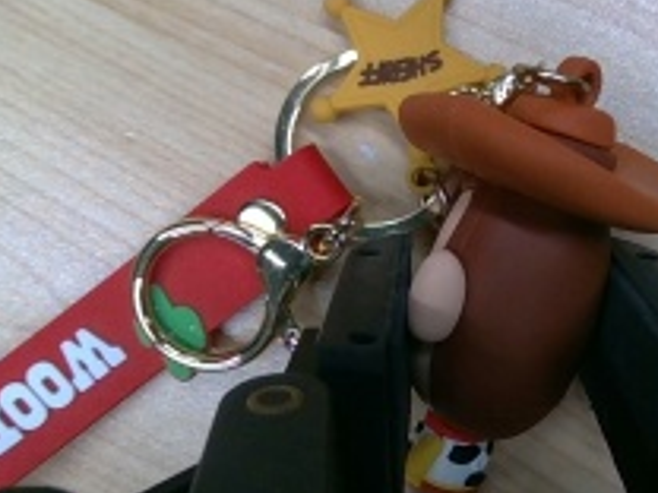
Input: What's the depth of the red strap near (45,402) in this frame (inches)?
Output: about 4.4 in
Input: So how far away from us is the surface at (558,374) in this picture (inches)?
Output: about 3.3 in
Input: Find the distance between the surface at (61,67) and the camera. (Unit: inches)
Output: about 4.7 in
Input: Work out how far the star charm near (403,52) is from the camera's viewpoint. (Unit: inches)
Output: about 4.2 in
Input: depth of the surface at (279,181)
(Unit: inches)
Output: about 4.2 in
Input: Is the surface at (324,453) set back farther from the camera than the surface at (567,475)? True or false?
Output: false
Input: Say whether the surface at (390,213) is located less than 8 in from the camera that shot this. True or false?
Output: true
